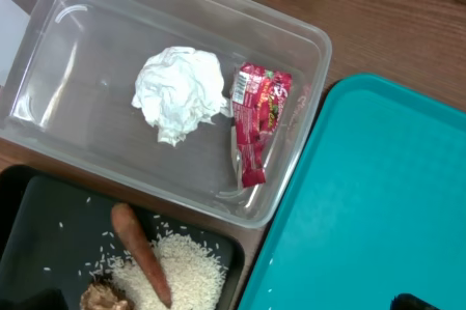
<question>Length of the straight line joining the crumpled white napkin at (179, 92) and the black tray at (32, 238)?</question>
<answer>~0.237 m</answer>
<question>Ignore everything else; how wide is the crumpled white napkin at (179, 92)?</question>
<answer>~0.094 m</answer>
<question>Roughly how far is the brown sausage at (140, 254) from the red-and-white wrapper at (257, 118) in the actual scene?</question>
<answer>~0.195 m</answer>
